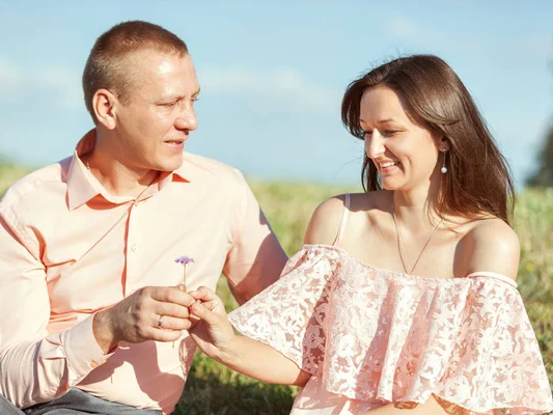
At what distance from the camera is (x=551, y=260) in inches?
237

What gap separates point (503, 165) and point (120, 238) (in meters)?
1.76

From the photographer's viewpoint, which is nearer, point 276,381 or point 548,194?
point 276,381

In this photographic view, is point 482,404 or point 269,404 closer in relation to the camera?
point 482,404

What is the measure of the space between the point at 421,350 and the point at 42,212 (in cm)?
171

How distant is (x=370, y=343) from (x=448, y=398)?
0.41m

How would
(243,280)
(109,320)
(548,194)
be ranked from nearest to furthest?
(109,320) < (243,280) < (548,194)

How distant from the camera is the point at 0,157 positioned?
14.9 metres

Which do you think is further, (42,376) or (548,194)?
(548,194)

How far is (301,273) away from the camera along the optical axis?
3.38 metres

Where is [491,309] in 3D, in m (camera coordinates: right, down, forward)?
(0.84, 0.40, 2.99)

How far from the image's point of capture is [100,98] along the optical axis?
343 cm

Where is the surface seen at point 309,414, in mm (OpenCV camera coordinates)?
(141, 878, 3237)

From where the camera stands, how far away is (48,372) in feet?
10.0

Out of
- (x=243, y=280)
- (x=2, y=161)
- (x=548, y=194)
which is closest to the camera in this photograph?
(x=243, y=280)

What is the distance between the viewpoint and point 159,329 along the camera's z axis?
9.33 feet

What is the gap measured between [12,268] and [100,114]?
77 centimetres

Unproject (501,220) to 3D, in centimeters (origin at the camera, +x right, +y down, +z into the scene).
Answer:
(97, 6, 327)

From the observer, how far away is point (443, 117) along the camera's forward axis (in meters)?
3.22

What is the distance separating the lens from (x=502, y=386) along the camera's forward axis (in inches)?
120

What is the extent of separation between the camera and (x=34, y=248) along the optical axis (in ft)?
10.9

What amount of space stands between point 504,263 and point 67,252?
185 centimetres

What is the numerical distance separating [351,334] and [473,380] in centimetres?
53
